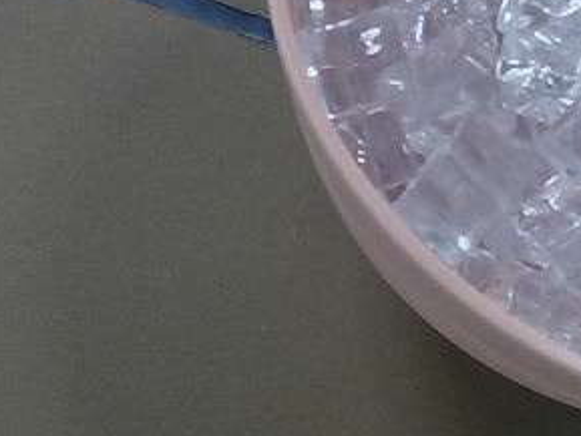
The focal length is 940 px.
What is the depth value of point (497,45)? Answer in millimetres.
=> 224 millimetres
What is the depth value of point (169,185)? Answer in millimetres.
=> 274 millimetres
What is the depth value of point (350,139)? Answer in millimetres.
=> 208 millimetres
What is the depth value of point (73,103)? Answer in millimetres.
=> 282 millimetres
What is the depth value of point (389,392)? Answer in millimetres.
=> 254 millimetres
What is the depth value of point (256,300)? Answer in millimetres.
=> 262 millimetres
